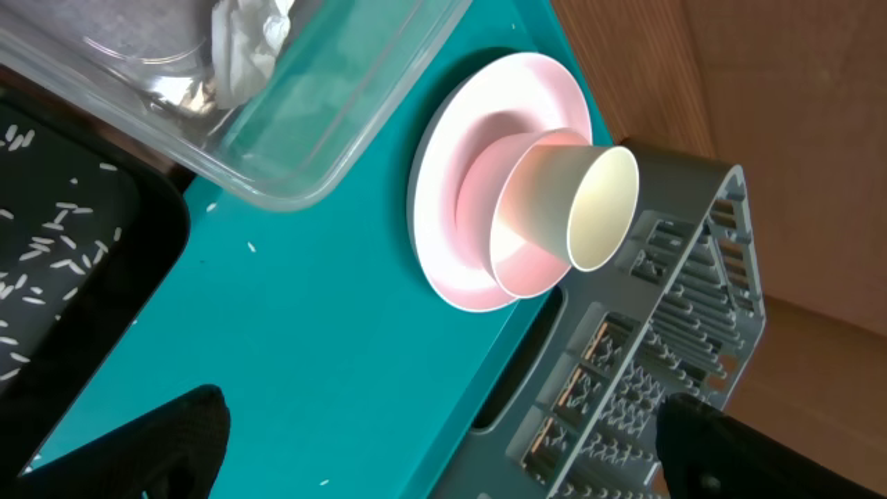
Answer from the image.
The pale pink plate located at <521, 97>, left of the hand or right of it?
My answer: right.

Before grasping the white napkin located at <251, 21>, does the gripper need to go left?
Yep.

From the fingertips, how far forward (along the gripper axis) is the white napkin?
Still 11.6 cm.

Does reaching the teal tray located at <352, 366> mean moving the hand left or right?
Left, I think.

How much more forward travel do the fingers need to be level with the teal tray?
Close to 16.9 cm.

